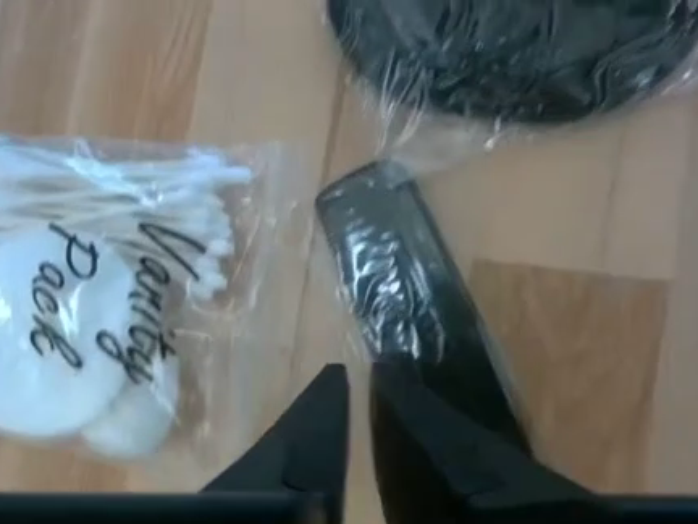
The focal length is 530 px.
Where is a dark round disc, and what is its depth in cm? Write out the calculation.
Pixel: (530, 62)
Endpoints: (353, 61), (681, 61)
Span in the image = 681 - 353 = 328 px
Actual span ≈ 8.0 cm
Distance from the camera = focal length * actual span / span in the image = 530 * 8.0 / 328 = 12.9 cm
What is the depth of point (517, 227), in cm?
13.3
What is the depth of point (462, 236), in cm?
13.6
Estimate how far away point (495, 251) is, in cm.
13.4
